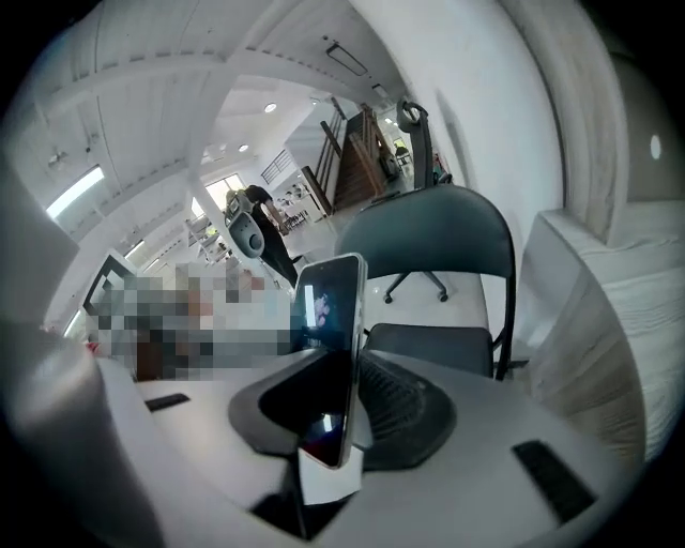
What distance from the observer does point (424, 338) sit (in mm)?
431

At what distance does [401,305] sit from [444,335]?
0.620 meters

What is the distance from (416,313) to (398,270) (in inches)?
26.83

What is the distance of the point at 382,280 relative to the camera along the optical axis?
4.272ft

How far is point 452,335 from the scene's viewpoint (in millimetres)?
390

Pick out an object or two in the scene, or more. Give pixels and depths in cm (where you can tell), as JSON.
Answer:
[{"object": "chair", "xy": [438, 344], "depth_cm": 39.5}, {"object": "phone", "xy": [326, 310]}]

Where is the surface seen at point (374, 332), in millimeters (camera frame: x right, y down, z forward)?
(110, 217, 542)

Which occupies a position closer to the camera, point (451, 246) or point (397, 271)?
point (451, 246)

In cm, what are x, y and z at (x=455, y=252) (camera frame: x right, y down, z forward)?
(21.6, -3.6, 27.0)

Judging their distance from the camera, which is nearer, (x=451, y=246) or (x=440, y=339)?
(x=451, y=246)

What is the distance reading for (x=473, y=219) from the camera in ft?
0.755

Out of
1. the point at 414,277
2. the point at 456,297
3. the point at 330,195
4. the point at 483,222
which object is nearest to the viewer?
the point at 483,222

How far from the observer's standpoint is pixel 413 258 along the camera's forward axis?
33.1 centimetres

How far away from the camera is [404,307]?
99.3cm

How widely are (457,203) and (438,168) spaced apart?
193.4 cm

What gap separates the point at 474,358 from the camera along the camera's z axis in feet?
0.993

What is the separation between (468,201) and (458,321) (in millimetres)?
746

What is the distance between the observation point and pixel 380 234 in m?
0.355
